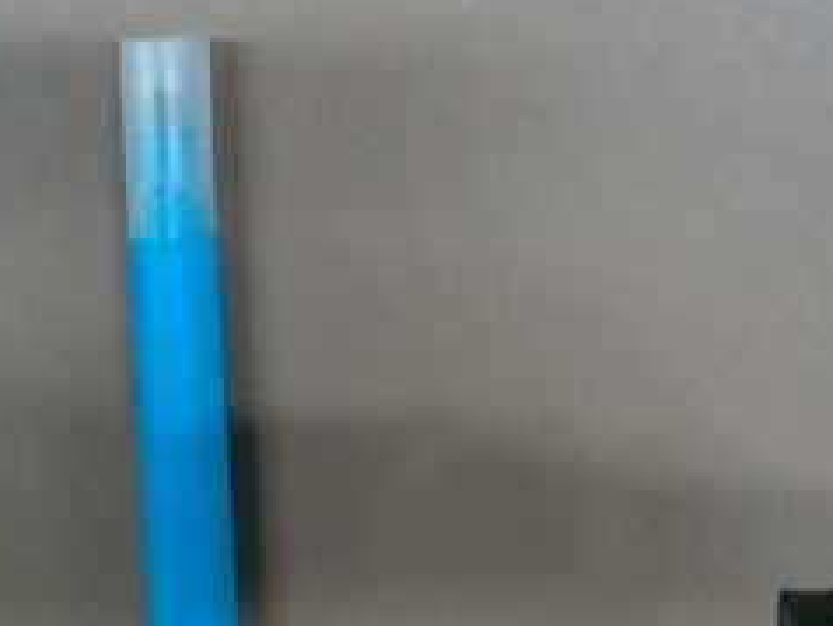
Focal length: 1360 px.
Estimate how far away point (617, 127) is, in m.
0.233
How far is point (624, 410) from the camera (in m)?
0.237
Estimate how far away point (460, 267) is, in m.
0.236
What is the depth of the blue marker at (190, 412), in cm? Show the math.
Real size: about 1.6 cm
Endpoints: (137, 415), (232, 410)
Size in the image = sqrt((232 - 137)^2 + (415 - 410)^2) = 95 px
Distance = focal length * real size / size in the image = 1360 * 1.6 / 95 = 22.9 cm
